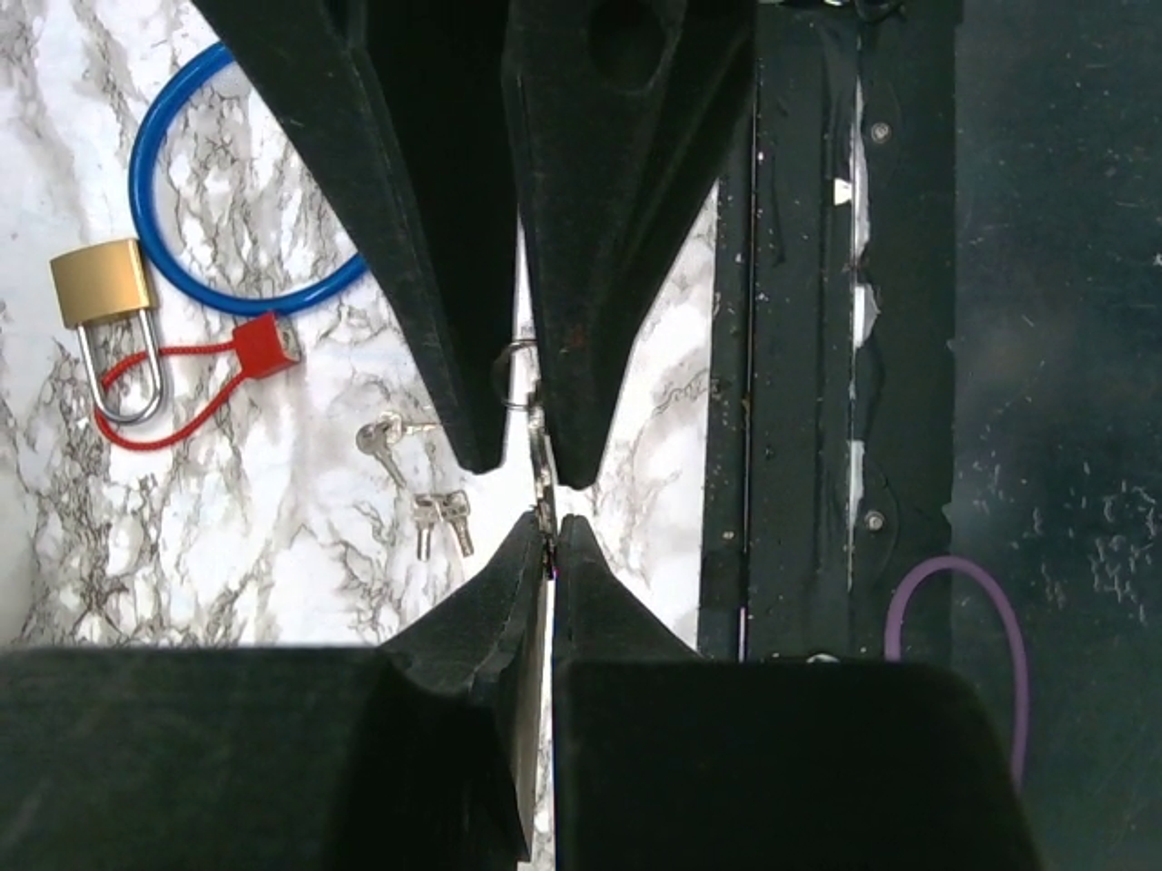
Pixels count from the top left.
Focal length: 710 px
Let me know the length of the brass padlock. Tell me briefly. Lengthwise, the brass padlock comes in at around 113mm.
